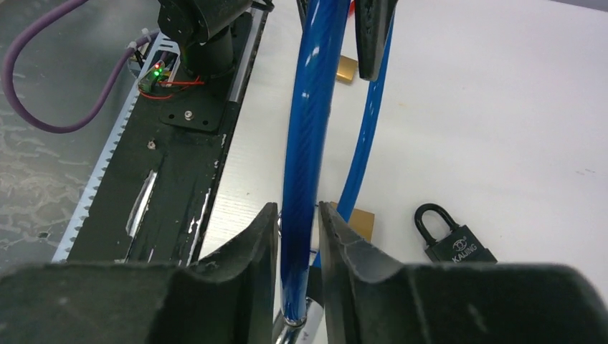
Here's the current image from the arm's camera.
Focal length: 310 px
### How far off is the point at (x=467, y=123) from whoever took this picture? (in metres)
about 0.409 metres

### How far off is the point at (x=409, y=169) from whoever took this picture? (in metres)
about 0.373 metres

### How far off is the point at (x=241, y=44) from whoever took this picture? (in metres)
about 0.412 metres

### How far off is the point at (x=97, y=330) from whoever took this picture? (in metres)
about 0.031 metres

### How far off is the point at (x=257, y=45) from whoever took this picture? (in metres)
about 0.429 metres

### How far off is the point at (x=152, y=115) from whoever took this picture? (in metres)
about 0.362 metres

